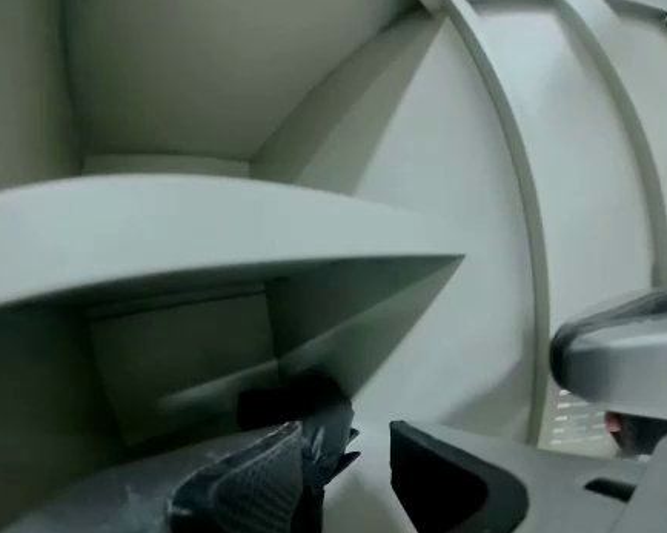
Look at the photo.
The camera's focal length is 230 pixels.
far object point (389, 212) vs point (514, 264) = point (514, 264)
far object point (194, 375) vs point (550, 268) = point (194, 375)
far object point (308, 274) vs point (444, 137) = point (308, 274)
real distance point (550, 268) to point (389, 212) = 10.9 cm
